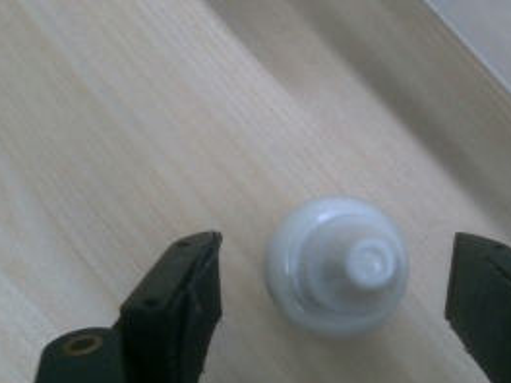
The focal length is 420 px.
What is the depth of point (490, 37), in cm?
14.4
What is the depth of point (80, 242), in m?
0.135
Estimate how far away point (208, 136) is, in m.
0.139
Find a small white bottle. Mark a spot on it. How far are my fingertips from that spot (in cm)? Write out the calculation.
Where the fingertips would meet: at (328, 256), depth ~ 11.2 cm
Small white bottle: at (337, 250), depth ~ 13.8 cm
Ahead = object depth - fingertip depth = 13.8 - 11.2 = 2.6 cm
Right of the fingertips ~ 0.5 cm
Down from the fingertips ~ 0.0 cm
Distance = sqrt(ahead**2 + right**2 + down**2) = sqrt(2.6**2 + 0.5**2 + 0.0**2) = 2.6 cm
